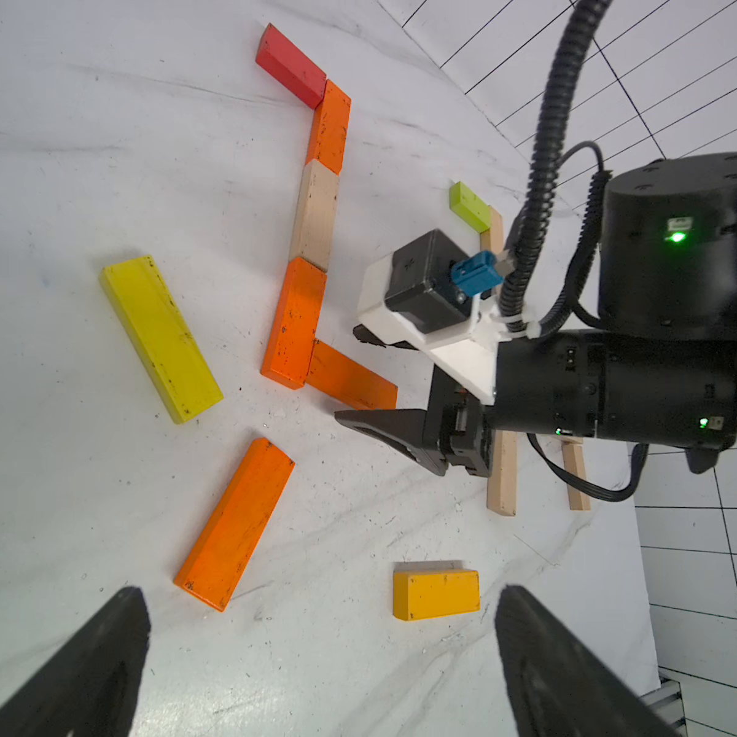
Could you tell me the width of the slanted orange bar at (234, 522)? Answer: I'd say 3.1 centimetres.
whats closer to the camera the yellow bar at (160, 339) or the red bar at (290, 63) Answer: The nearer one is the yellow bar.
Teleop here, how wide is the yellow bar at (160, 339) so I can set the jaws? Answer: Probably around 3.0 centimetres.
camera to the pale wood bar at (315, 214) distance pls Answer: Close to 32.4 centimetres.
Say the depth of the slanted orange bar at (234, 522). Answer: Close to 23.4 centimetres.
